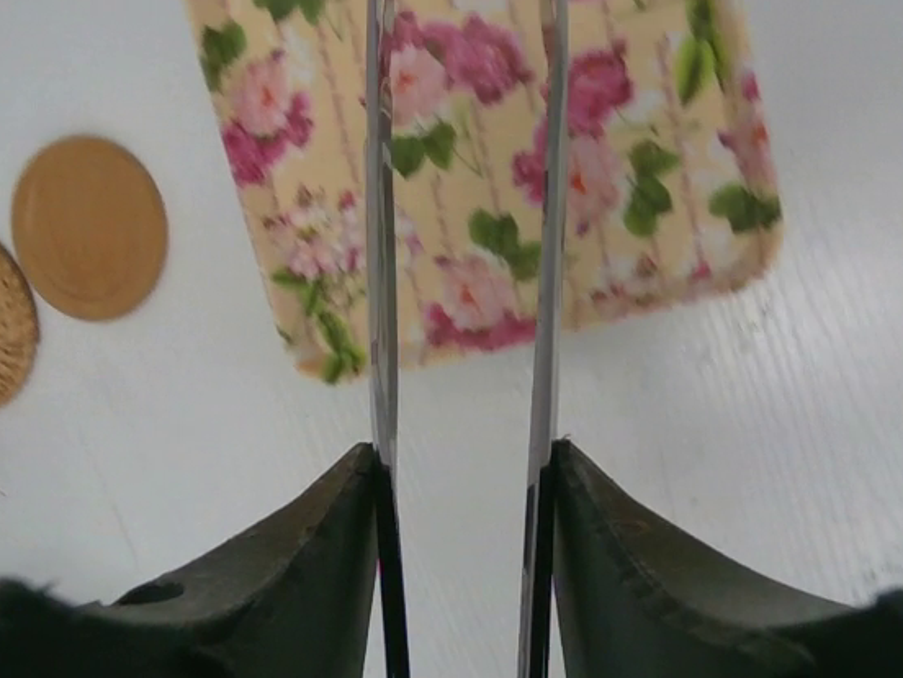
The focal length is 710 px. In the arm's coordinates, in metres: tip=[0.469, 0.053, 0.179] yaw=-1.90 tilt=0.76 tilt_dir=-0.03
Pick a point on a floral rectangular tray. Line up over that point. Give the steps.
Floral rectangular tray: at (674, 238)
Going straight down, the gripper lands at: (570, 354)
Offset right in the picture ≈ 0.042 m
Offset up in the picture ≈ 0.048 m
Picture right, in the arm's axes = (cos(yaw), sin(yaw)) = (cos(-1.90), sin(-1.90)) = (-0.323, -0.946)
Picture up, in the arm's axes = (-sin(yaw), cos(yaw)) = (0.946, -0.323)
Move = offset right × picture right + offset up × picture up = 0.042 × (-0.323, -0.946) + 0.048 × (0.946, -0.323) = (0.032, -0.055) m
Target = tip + move = (0.469, 0.053) + (0.032, -0.055) = (0.501, -0.002) m
Distance to move = √(0.032² + (-0.055)²) = 0.064 m
Lined up before the move (within 0.02 m)? 0.064 ≥ 0.02, so no
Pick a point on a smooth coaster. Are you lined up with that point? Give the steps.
Smooth coaster: at (85, 200)
Going straight down, the gripper lands at: (570, 354)
Offset right in the picture ≈ -0.237 m
Offset up in the picture ≈ 0.070 m
Picture right, in the arm's axes = (cos(yaw), sin(yaw)) = (cos(-1.90), sin(-1.90)) = (-0.323, -0.946)
Picture up, in the arm's axes = (-sin(yaw), cos(yaw)) = (0.946, -0.323)
Move = offset right × picture right + offset up × picture up = -0.237 × (-0.323, -0.946) + 0.070 × (0.946, -0.323) = (0.143, 0.202) m
Target = tip + move = (0.469, 0.053) + (0.143, 0.202) = (0.612, 0.255) m
Distance to move = √(0.143² + 0.202²) = 0.247 m
Lined up (within 0.02 m)? 0.247 ≥ 0.02, so no
